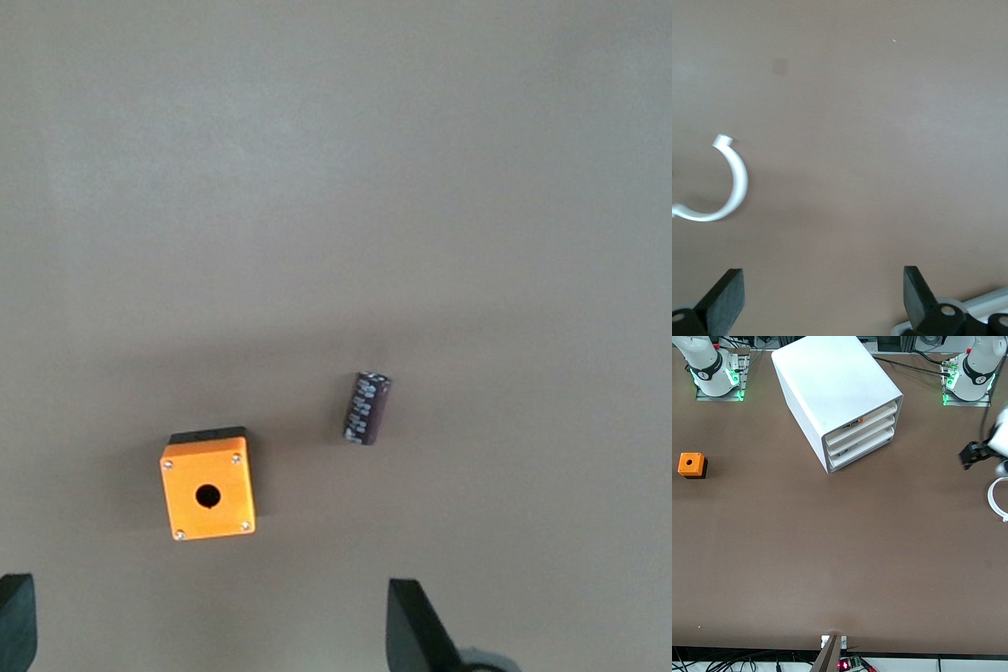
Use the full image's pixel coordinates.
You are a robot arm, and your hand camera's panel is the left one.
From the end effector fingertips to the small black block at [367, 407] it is 38.7 centimetres.
